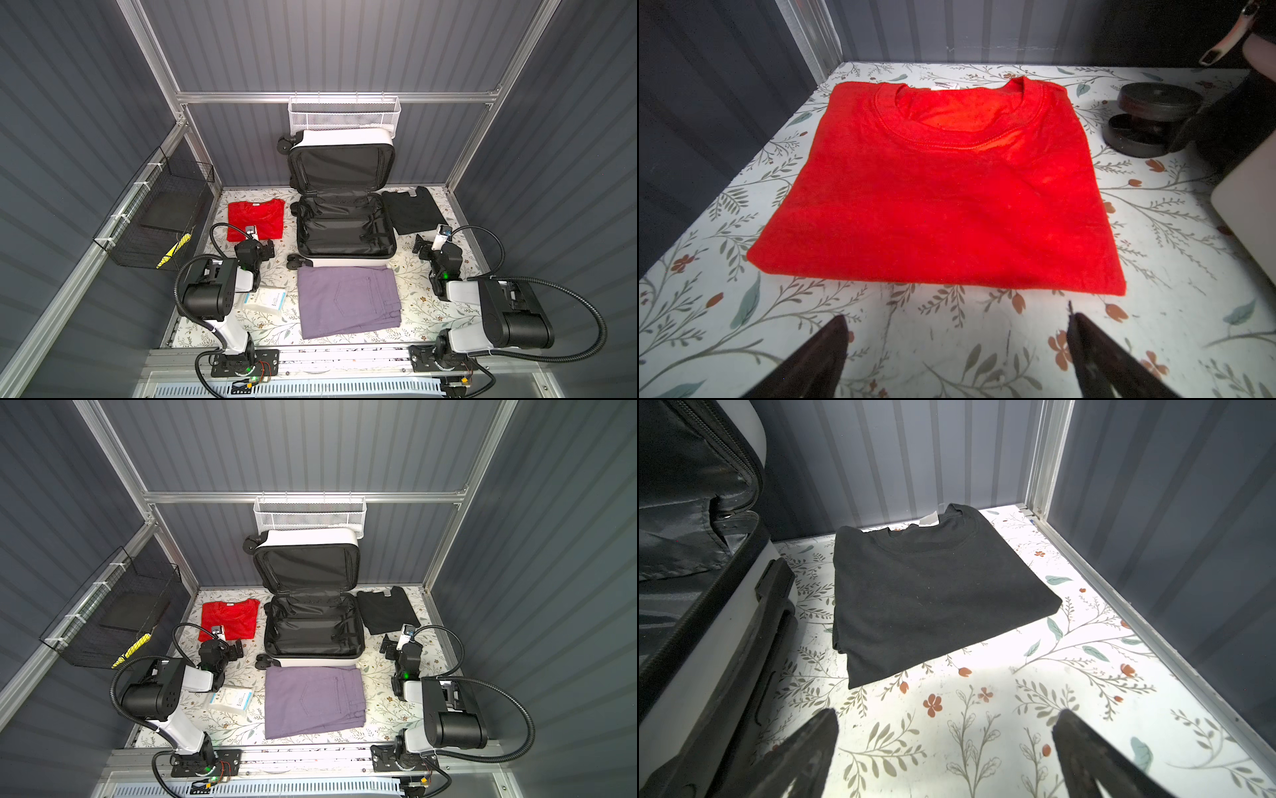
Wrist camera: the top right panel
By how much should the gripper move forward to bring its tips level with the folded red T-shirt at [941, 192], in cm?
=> 8.9 cm or so.
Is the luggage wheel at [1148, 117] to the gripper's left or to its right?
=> Going by the photo, right.
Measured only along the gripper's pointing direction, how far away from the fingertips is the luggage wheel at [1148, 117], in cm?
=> Estimated 12.6 cm.
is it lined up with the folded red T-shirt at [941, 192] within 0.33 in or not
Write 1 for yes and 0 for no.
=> 0
